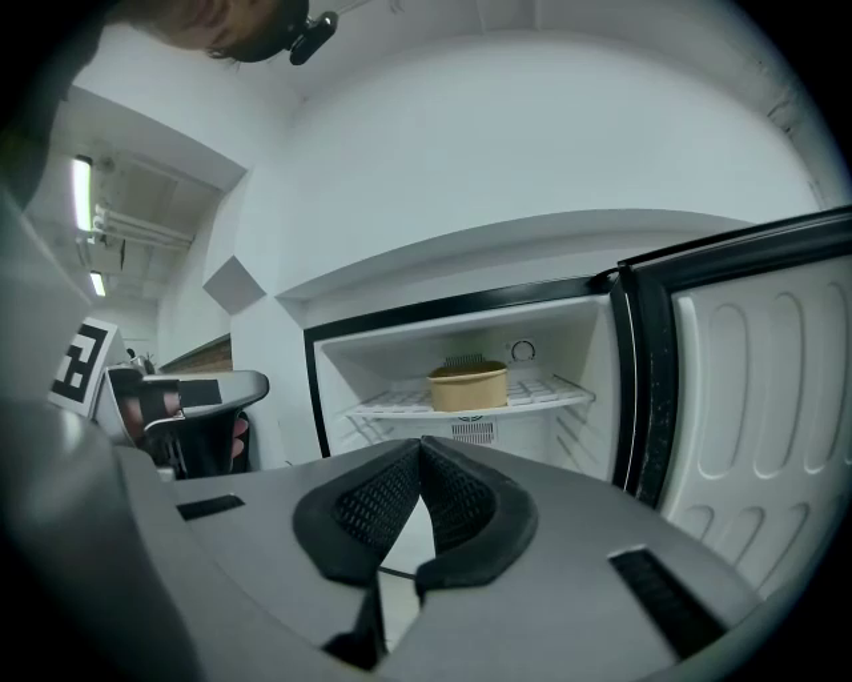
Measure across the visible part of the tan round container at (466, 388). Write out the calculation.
True size ~ 9.6 cm
Edges: (431, 390), (506, 382)
Apparent size = sqrt((506 - 431)**2 + (390 - 382)**2) = 75 px
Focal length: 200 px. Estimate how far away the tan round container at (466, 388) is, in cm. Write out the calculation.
Depth = focal length * true size / apparent size = 200 * 9.6 / 75 = 25.6 cm
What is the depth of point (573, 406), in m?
0.26
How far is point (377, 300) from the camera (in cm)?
72.5
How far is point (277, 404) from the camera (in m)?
0.66
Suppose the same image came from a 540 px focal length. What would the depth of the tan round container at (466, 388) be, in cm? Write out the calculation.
Depth = focal length * true size / apparent size = 540 * 9.6 / 75 = 69.1 cm
